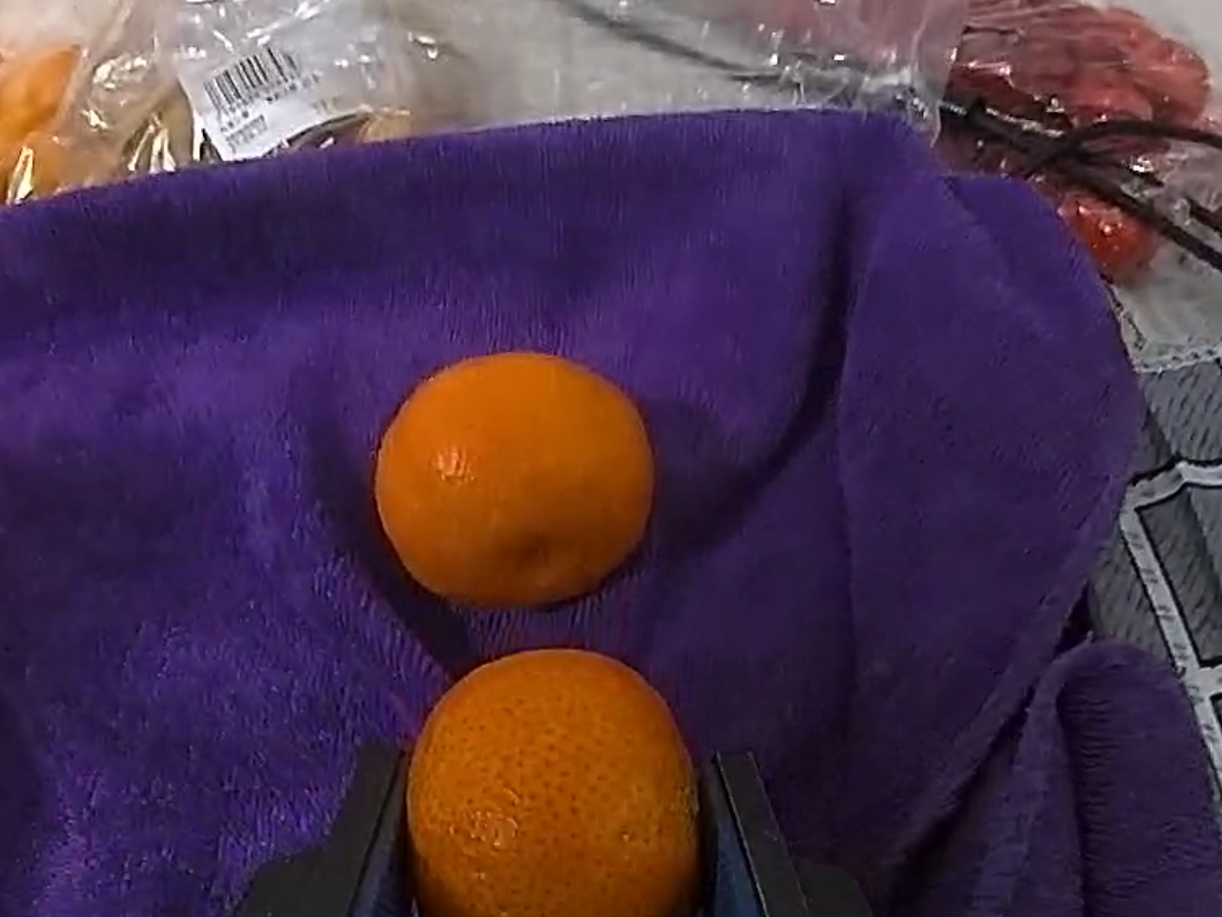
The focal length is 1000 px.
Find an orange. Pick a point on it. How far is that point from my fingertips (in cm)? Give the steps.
Where the fingertips would meet: pixel (566, 802), depth ≈ 12.9 cm
Orange: pixel (552, 823), depth ≈ 9.6 cm
Ahead = object depth - fingertip depth = 9.6 - 12.9 = -3.3 cm
Right of the fingertips ≈ -0.2 cm
Down from the fingertips ≈ -0.7 cm
Distance = √(ahead² + right² + down²) = √((-3.3)² + (-0.2)² + (-0.7)²) = 3.4 cm
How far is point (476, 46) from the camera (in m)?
0.20
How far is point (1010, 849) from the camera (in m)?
0.10
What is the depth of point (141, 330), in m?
0.21
